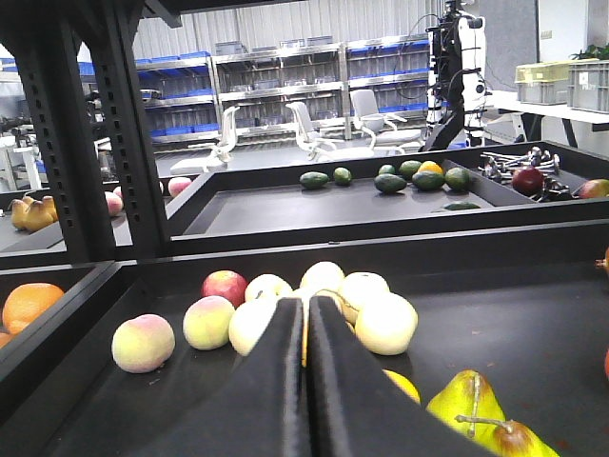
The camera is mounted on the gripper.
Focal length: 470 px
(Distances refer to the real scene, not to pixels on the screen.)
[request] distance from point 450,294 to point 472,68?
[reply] 1803mm
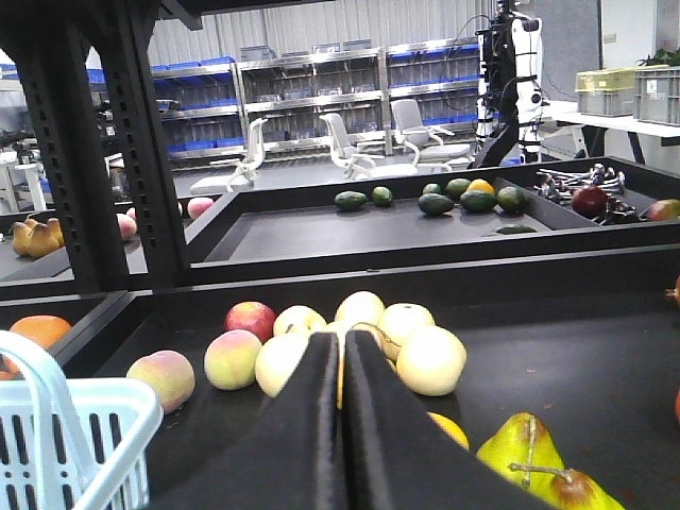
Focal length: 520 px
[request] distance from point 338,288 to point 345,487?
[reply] 707mm
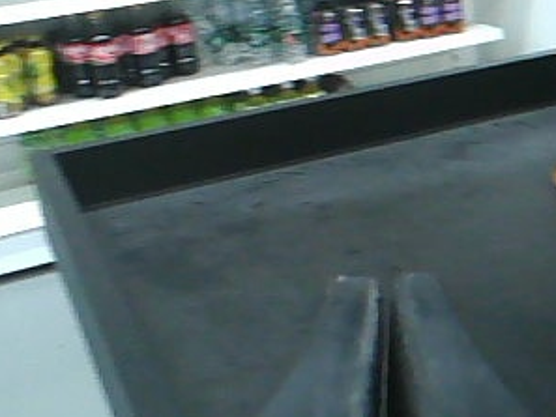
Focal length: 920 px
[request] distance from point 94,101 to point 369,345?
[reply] 2667mm
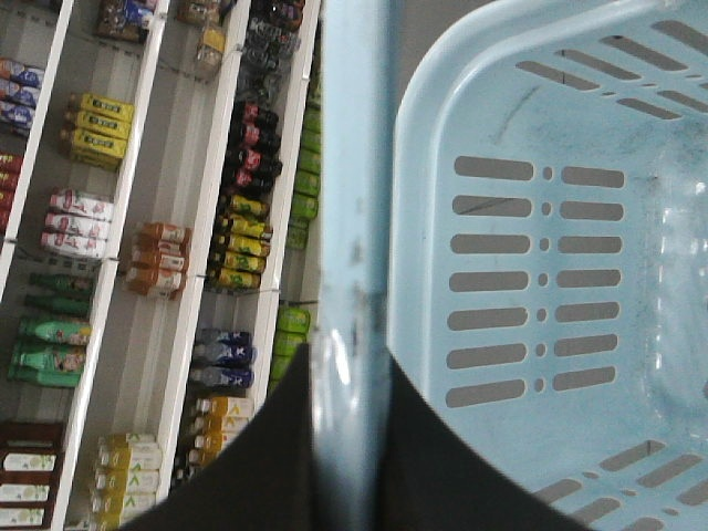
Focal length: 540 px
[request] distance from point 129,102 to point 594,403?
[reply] 1973mm
